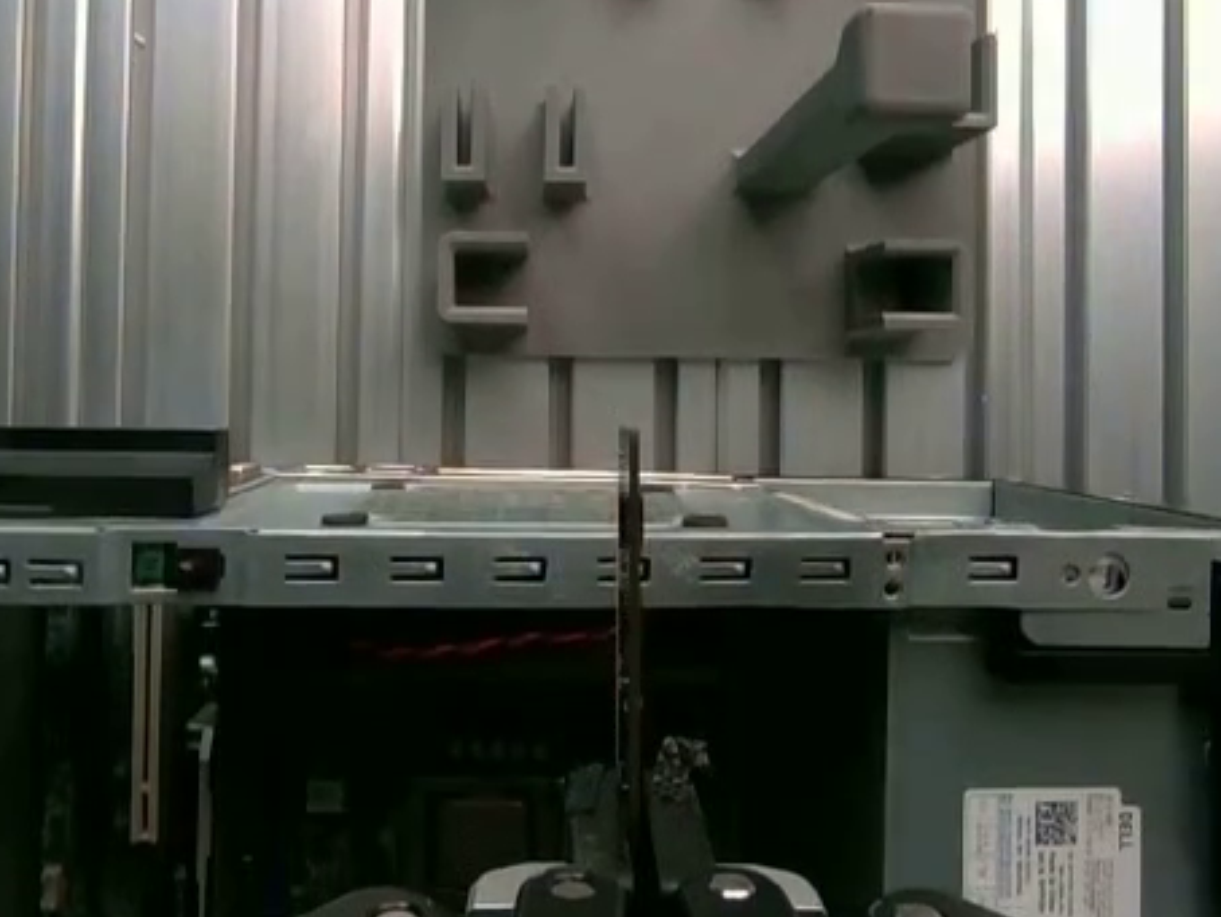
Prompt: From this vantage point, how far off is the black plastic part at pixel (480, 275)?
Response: About 37.4 centimetres

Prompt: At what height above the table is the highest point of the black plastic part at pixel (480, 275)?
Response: About 4.3 centimetres

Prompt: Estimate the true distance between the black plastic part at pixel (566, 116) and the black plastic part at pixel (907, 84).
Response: About 15.2 centimetres

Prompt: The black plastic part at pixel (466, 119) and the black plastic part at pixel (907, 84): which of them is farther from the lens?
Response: The black plastic part at pixel (466, 119)

